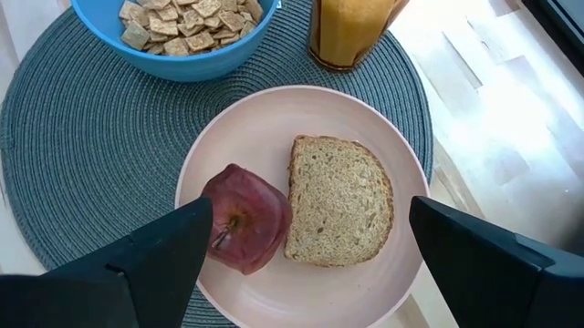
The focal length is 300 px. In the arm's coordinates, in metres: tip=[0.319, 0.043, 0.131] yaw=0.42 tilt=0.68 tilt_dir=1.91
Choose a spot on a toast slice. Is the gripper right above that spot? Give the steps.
Toast slice: pixel (338, 200)
Where the gripper would land: (296, 238)
Error right in the image ≈ 0.033 m
Error up in the image ≈ 0.029 m
Image right, in the arm's axes = (cos(yaw), sin(yaw)) = (cos(0.42), sin(0.42)) = (0.913, 0.408)
Image up, in the arm's axes = (-sin(yaw), cos(yaw)) = (-0.408, 0.913)
Move = error right · image right + error up · image up = 0.033 · (0.913, 0.408) + 0.029 · (-0.408, 0.913) = (0.018, 0.040) m
Goal = tip + move = (0.319, 0.043) + (0.018, 0.040) = (0.337, 0.083) m
Length of the move = √(0.018² + 0.040²) = 0.044 m
Lined up (within 0.02 m)? 0.044 ≥ 0.02, so no
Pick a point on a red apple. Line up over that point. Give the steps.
Red apple: pixel (243, 219)
Where the gripper would land: (296, 238)
Error right in the image ≈ -0.034 m
Error up in the image ≈ 0.007 m
Image right, in the arm's axes = (cos(yaw), sin(yaw)) = (cos(0.42), sin(0.42)) = (0.913, 0.408)
Image up, in the arm's axes = (-sin(yaw), cos(yaw)) = (-0.408, 0.913)
Move = error right · image right + error up · image up = -0.034 · (0.913, 0.408) + 0.007 · (-0.408, 0.913) = (-0.034, -0.007) m
Goal = tip + move = (0.319, 0.043) + (-0.034, -0.007) = (0.285, 0.036) m
Length of the move = √((-0.034)² + (-0.007)²) = 0.035 m
Lined up already (within 0.02 m)? 0.035 ≥ 0.02, so no
